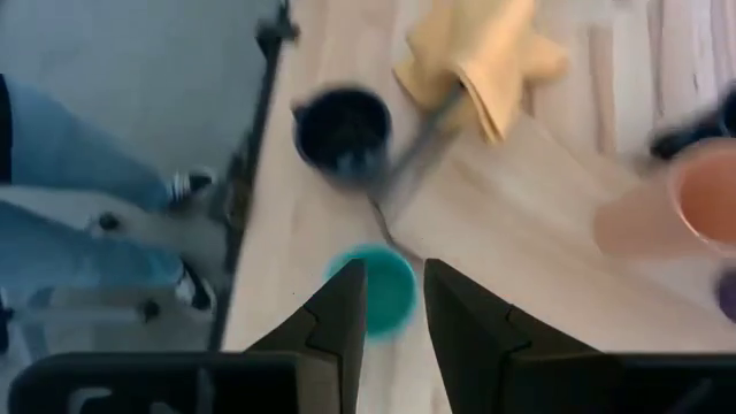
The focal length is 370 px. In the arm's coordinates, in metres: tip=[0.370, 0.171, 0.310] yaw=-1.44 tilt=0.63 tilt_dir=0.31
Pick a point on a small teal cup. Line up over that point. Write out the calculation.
Small teal cup: pixel (389, 271)
Where the gripper would land: (409, 295)
Error right in the image ≈ -0.017 m
Error up in the image ≈ 0.021 m
Image right, in the arm's axes = (cos(yaw), sin(yaw)) = (cos(-1.44), sin(-1.44)) = (0.130, -0.991)
Image up, in the arm's axes = (-sin(yaw), cos(yaw)) = (0.991, 0.130)
Move = error right × image right + error up × image up = -0.017 × (0.130, -0.991) + 0.021 × (0.991, 0.130) = (0.019, 0.020) m
New position = tip + move = (0.370, 0.171) + (0.019, 0.020) = (0.389, 0.191) m
Length of the move = √(0.019² + 0.020²) = 0.028 m
Already lined up (within 0.02 m)? 0.028 ≥ 0.02, so no
